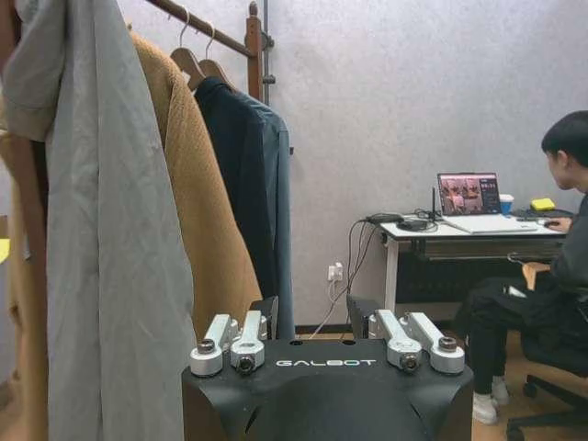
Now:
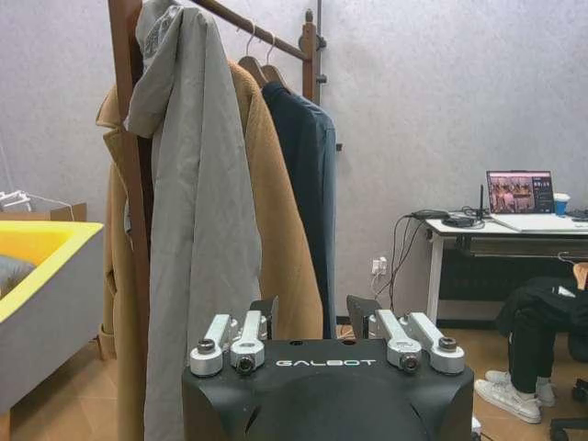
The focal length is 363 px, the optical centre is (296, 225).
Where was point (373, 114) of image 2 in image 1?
[324, 116]
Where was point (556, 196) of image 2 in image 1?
[501, 197]
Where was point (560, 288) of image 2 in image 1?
[511, 288]
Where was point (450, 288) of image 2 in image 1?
[407, 291]
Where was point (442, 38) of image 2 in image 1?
[390, 40]
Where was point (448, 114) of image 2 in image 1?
[399, 117]
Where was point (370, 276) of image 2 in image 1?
[327, 282]
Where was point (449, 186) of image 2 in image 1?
[402, 189]
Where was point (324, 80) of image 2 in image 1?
[273, 81]
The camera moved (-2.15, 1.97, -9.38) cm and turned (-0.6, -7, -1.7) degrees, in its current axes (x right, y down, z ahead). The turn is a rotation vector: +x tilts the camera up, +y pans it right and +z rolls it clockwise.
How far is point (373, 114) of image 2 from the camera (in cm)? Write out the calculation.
Match in image 1: (324, 116)
Lens distortion: small
Corrected for the turn = (324, 116) rotated by (0.6, 7, 1.7) degrees = (373, 111)
Disparity in y = 111 − 114 = -3 px, too small to triangulate
Depth by eye ≈ 205.2 cm
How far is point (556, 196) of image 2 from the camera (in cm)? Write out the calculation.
Match in image 1: (501, 197)
Lens distortion: small
Corrected for the turn = (501, 197) rotated by (0.6, 7, 1.7) degrees = (565, 198)
Disparity in x = 565 − 556 = 9 px, too small to triangulate
Depth by eye ≈ 192.6 cm
